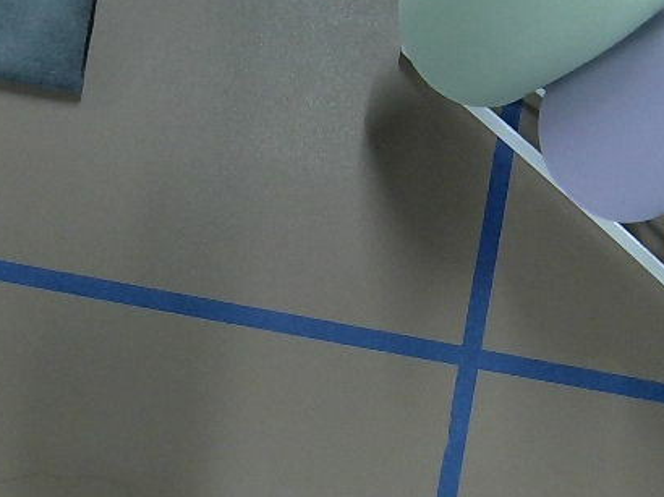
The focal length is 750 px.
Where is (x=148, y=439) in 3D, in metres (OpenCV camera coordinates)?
(-0.088, 0.092, 0.350)

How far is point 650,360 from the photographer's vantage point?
38.0cm

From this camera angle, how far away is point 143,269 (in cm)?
36.2

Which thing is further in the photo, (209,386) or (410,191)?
(410,191)

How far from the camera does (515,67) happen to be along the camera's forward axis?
0.288 metres

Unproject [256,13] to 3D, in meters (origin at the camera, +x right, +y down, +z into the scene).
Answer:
(-0.038, -0.118, 0.387)

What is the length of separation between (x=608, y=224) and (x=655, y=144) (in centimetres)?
11.1

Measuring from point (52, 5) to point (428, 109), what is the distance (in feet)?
0.629

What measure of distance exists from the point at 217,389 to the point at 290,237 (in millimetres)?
83

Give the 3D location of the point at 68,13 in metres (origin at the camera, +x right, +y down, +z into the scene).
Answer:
(-0.128, -0.114, 0.367)

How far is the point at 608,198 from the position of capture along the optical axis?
1.025 ft

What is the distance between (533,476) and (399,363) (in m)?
0.086

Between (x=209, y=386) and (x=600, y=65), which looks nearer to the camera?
(x=600, y=65)

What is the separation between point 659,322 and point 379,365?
143mm

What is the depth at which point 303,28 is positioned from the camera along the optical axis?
15.28 inches

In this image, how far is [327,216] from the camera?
37.5 cm

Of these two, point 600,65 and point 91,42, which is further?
point 91,42

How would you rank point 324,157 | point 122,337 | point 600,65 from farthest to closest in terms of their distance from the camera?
1. point 324,157
2. point 122,337
3. point 600,65

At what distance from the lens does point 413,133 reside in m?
0.386

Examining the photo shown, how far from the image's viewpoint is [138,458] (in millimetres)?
349

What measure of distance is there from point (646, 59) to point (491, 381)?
0.169 m

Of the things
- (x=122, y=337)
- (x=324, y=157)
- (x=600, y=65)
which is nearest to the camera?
(x=600, y=65)

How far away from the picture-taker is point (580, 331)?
37.9cm
